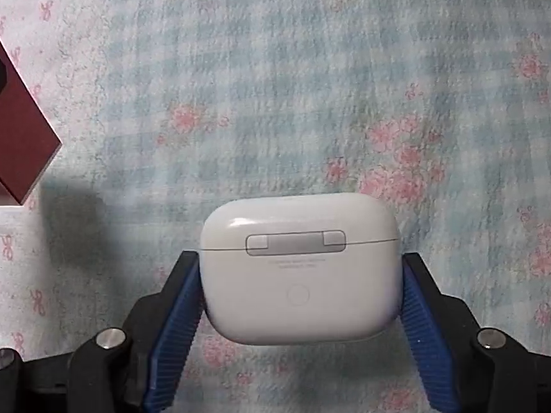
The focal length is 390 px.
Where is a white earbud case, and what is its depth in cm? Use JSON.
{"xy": [300, 269], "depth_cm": 10.1}
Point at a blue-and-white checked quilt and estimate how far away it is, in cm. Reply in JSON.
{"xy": [361, 11], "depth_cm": 18.3}
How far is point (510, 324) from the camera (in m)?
0.150
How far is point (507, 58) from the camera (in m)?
0.172
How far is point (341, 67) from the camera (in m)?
0.179
